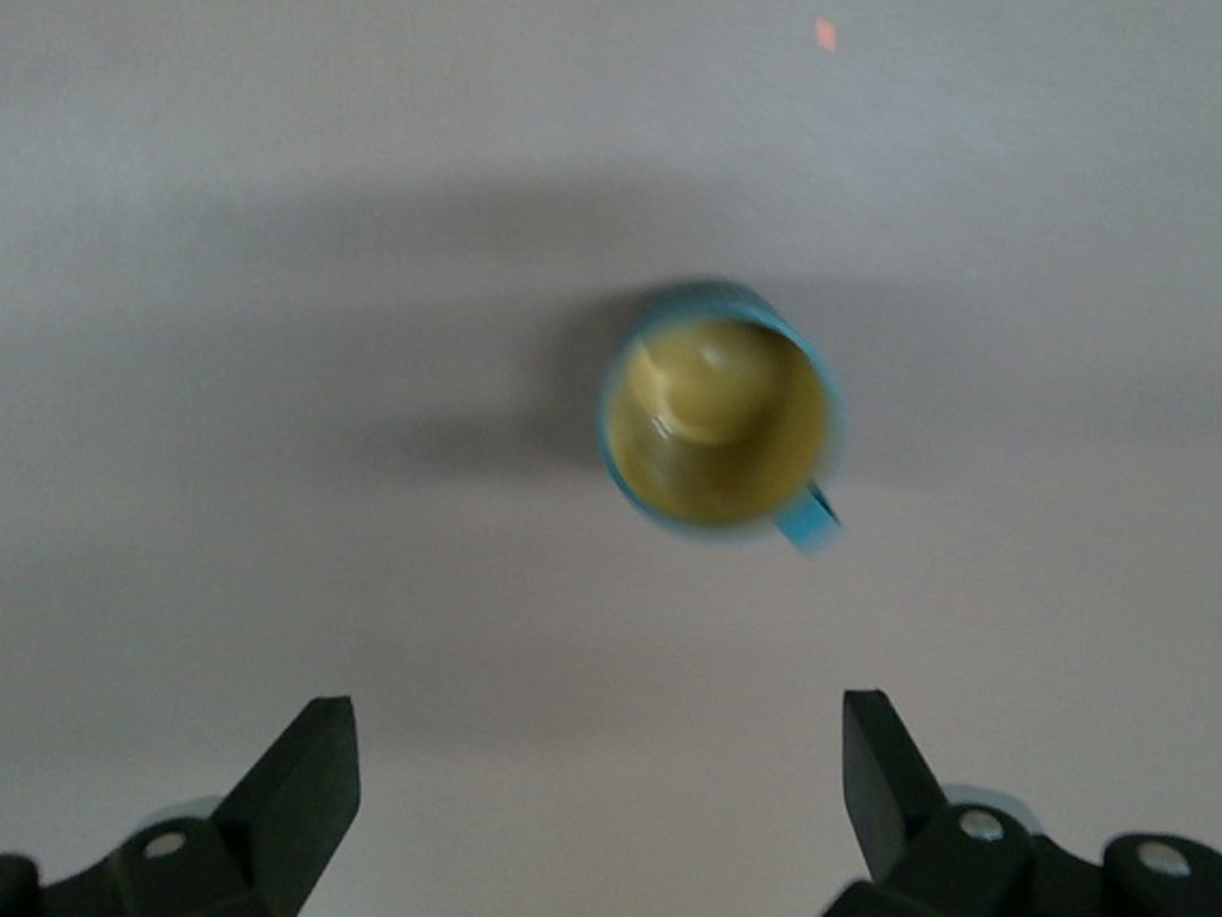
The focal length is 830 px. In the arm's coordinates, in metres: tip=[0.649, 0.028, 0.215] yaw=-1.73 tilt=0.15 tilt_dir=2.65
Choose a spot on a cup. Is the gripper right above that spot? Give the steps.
Cup: at (718, 413)
Going straight down, the gripper lands at: (649, 418)
Gap right in the image ≈ 0.031 m
Gap up in the image ≈ 0.002 m
Image right, in the arm's axes = (cos(yaw), sin(yaw)) = (cos(-1.73), sin(-1.73)) = (-0.159, -0.987)
Image up, in the arm's axes = (-sin(yaw), cos(yaw)) = (0.987, -0.159)
Move = gap right × image right + gap up × image up = 0.031 × (-0.159, -0.987) + 0.002 × (0.987, -0.159) = (-0.003, -0.031) m
New position = tip + move = (0.649, 0.028) + (-0.003, -0.031) = (0.646, -0.003) m
Length of the move = √((-0.003)² + (-0.031)²) = 0.031 m
Lined up (within 0.02 m)? 0.031 ≥ 0.02, so no
